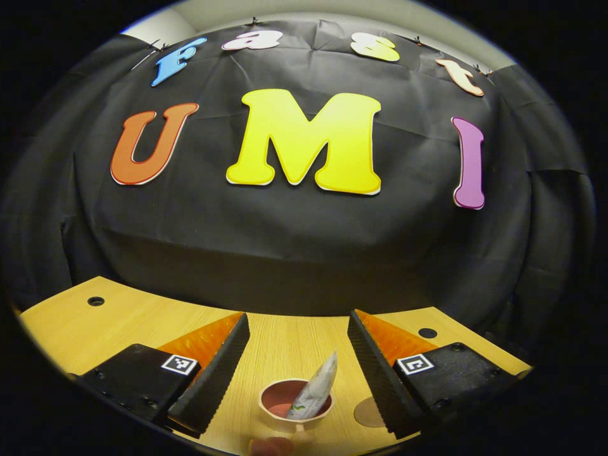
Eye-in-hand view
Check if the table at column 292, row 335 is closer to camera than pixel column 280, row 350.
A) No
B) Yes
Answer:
A
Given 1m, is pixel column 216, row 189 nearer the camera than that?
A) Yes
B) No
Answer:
A
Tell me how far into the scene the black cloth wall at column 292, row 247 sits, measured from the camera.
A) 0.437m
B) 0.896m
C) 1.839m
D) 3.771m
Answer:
A
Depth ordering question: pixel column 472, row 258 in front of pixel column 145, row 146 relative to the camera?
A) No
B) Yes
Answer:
A
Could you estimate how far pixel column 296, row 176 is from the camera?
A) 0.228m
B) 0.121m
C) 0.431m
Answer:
C
